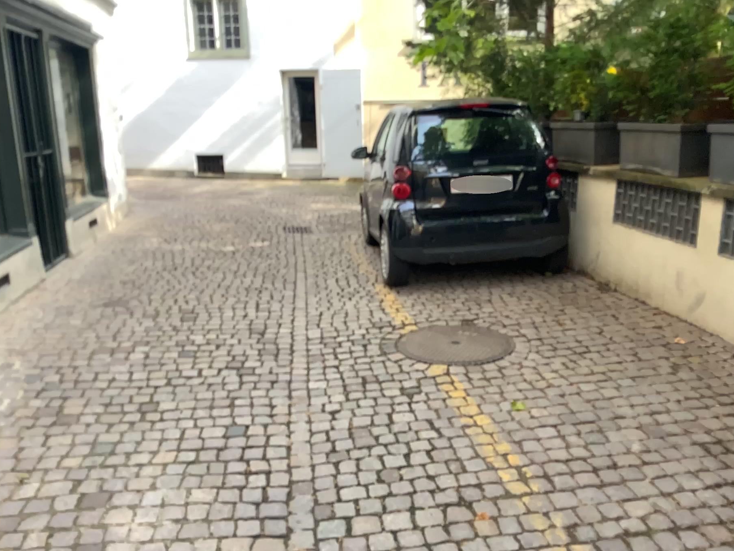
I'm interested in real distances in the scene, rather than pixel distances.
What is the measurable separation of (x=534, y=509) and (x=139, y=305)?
337cm

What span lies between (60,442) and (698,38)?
4.49 meters

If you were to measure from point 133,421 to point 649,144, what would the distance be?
3.86 meters

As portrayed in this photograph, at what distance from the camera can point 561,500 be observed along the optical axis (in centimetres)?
232

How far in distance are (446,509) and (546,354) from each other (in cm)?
163

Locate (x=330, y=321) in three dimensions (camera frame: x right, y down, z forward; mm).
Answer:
(-252, 316, 4402)

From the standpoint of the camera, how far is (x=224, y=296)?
4.96 m

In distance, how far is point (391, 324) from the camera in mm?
4311

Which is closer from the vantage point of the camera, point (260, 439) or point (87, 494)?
point (87, 494)

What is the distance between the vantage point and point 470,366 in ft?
11.7

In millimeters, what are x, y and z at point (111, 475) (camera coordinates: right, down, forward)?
(-1004, 790, 2500)

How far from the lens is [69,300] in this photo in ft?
15.9

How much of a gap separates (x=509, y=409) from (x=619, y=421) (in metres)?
0.48

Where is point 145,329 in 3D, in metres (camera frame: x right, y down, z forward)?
(-1.46, 0.36, 4.17)

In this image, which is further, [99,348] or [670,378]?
[99,348]

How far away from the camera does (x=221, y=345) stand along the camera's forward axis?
3.94m

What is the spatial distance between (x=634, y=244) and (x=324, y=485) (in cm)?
325

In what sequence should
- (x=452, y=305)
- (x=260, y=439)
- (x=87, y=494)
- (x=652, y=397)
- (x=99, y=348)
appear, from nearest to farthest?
(x=87, y=494) < (x=260, y=439) < (x=652, y=397) < (x=99, y=348) < (x=452, y=305)

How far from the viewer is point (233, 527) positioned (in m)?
2.21

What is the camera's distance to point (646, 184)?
4528 mm

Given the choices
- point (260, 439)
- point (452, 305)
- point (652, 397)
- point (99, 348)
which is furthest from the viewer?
point (452, 305)

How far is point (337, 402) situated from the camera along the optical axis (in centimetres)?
317

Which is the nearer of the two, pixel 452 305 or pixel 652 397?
pixel 652 397
